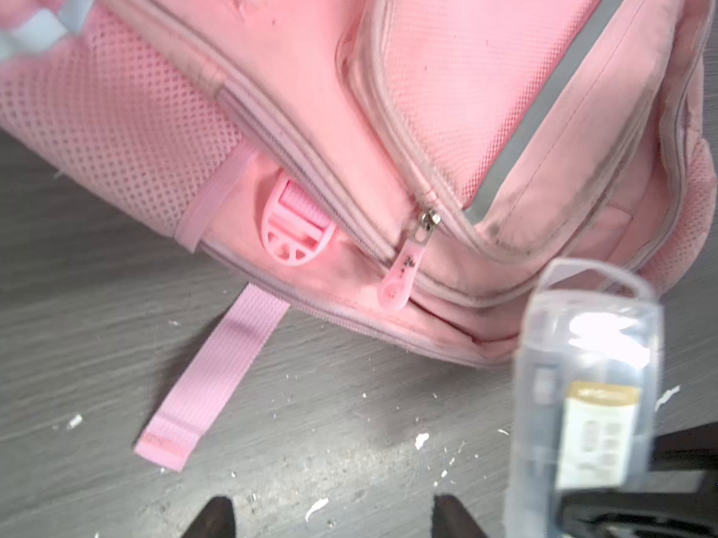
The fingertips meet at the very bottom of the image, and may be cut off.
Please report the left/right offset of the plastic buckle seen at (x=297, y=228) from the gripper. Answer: 1.1 centimetres left
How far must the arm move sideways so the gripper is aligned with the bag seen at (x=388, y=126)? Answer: 2.5 centimetres right
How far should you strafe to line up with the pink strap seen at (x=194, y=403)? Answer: 6.3 centimetres left
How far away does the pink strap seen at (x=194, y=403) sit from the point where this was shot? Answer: About 19.7 centimetres
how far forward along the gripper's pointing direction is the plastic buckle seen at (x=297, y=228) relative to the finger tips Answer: About 12.1 centimetres
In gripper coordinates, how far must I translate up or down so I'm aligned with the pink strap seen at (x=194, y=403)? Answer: 4.5 centimetres down
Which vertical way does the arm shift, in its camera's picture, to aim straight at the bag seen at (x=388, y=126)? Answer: Up
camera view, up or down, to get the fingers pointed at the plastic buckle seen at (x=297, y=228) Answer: Up
